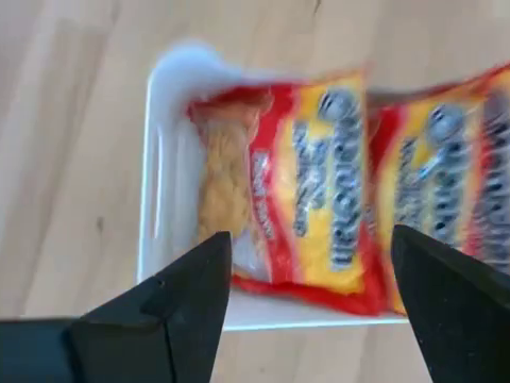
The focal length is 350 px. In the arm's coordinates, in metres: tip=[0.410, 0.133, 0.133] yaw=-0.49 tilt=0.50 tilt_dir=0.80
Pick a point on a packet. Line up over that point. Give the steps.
Packet: pixel (286, 190)
Spot straight below the gripper: (268, 242)
Gap right in the image ≈ 0.009 m
Gap up in the image ≈ 0.028 m
Image right, in the arm's axes = (cos(yaw), sin(yaw)) = (cos(-0.49), sin(-0.49)) = (0.882, -0.471)
Image up, in the arm's axes = (-sin(yaw), cos(yaw)) = (0.471, 0.882)
Move = gap right × image right + gap up × image up = 0.009 × (0.882, -0.471) + 0.028 × (0.471, 0.882) = (0.021, 0.020) m
Goal = tip + move = (0.410, 0.133) + (0.021, 0.020) = (0.431, 0.153) m
Length of the move = √(0.021² + 0.020²) = 0.029 m
Lined up to begin with (within 0.02 m)? 0.029 ≥ 0.02, so no
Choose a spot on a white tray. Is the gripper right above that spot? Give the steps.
White tray: pixel (191, 75)
Spot straight below the gripper: (268, 242)
Gap right in the image ≈ -0.050 m
Gap up in the image ≈ 0.114 m
Image right, in the arm's axes = (cos(yaw), sin(yaw)) = (cos(-0.49), sin(-0.49)) = (0.882, -0.471)
Image up, in the arm's axes = (-sin(yaw), cos(yaw)) = (0.471, 0.882)
Move = gap right × image right + gap up × image up = -0.050 × (0.882, -0.471) + 0.114 × (0.471, 0.882) = (0.010, 0.124) m
Goal = tip + move = (0.410, 0.133) + (0.010, 0.124) = (0.420, 0.257) m
Length of the move = √(0.010² + 0.124²) = 0.124 m
Lined up (within 0.02 m)? 0.124 ≥ 0.02, so no
